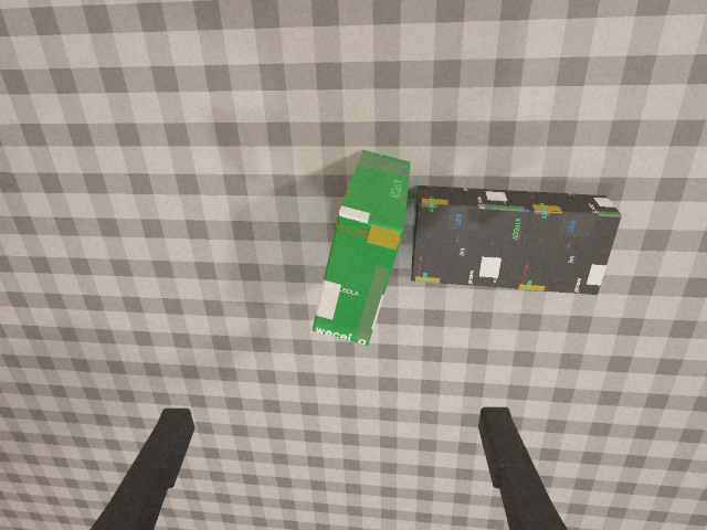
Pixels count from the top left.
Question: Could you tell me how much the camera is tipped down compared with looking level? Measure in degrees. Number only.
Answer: 59

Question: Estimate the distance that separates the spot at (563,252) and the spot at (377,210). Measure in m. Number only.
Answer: 0.100

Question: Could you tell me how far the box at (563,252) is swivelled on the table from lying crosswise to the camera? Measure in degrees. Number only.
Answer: 1

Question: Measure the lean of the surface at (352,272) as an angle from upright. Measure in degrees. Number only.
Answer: 90

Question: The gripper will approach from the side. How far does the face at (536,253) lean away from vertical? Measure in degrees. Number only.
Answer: 90

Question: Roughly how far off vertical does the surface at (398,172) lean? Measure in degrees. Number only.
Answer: 0

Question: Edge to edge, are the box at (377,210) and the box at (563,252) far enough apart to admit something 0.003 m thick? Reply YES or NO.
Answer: YES.

